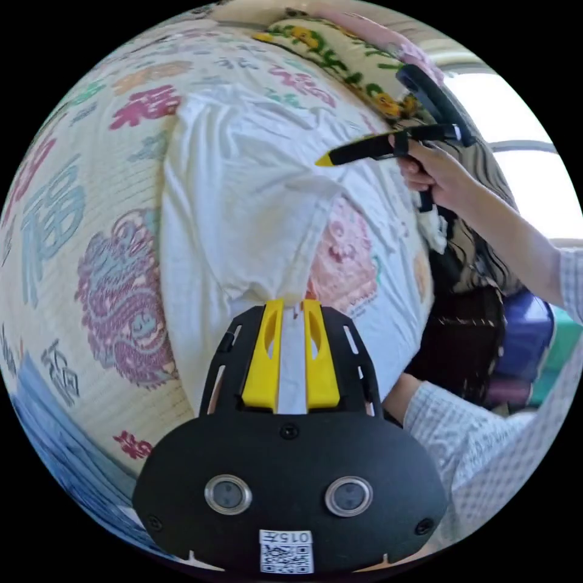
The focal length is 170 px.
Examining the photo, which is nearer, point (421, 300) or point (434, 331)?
point (421, 300)

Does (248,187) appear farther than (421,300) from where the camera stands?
No

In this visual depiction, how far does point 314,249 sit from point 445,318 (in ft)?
2.849

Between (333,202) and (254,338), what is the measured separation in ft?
0.818

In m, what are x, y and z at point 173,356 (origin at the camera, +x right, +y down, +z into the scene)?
(-0.119, 0.058, 0.135)

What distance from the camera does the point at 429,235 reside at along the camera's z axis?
501 millimetres

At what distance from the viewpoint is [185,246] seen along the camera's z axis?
14.3 centimetres

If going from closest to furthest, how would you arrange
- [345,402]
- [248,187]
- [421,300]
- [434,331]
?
[345,402], [248,187], [421,300], [434,331]

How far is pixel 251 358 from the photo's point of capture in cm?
7.7

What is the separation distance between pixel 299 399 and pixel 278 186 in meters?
0.295

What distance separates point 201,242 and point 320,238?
15.6cm

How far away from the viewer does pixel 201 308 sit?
15.3 cm

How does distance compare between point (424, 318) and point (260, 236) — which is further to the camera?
point (424, 318)

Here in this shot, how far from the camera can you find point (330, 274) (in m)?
0.241

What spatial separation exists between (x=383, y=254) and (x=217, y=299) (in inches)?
12.92

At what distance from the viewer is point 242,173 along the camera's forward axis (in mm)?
171

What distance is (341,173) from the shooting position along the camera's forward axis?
264 mm

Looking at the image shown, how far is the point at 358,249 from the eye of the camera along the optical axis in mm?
278

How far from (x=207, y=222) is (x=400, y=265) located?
1.380ft

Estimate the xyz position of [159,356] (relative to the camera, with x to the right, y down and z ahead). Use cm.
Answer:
(-13.0, 5.7, 12.7)

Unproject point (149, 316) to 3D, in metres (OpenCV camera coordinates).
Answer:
(-0.136, 0.019, 0.123)

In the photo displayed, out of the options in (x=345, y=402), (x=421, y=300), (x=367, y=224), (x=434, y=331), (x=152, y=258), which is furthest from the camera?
(x=434, y=331)

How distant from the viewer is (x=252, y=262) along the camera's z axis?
180mm
